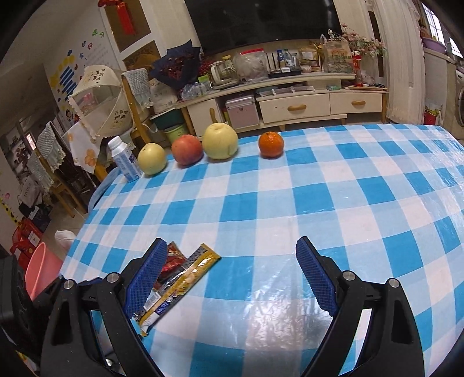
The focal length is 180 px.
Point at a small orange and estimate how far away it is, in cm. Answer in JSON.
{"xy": [271, 141], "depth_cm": 32.4}
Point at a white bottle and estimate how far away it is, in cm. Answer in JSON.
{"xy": [124, 159], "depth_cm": 41.2}
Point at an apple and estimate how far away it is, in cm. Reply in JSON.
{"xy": [187, 149], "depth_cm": 38.6}
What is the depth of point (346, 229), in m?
0.189
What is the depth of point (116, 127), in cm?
114.4
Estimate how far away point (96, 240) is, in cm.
31.2
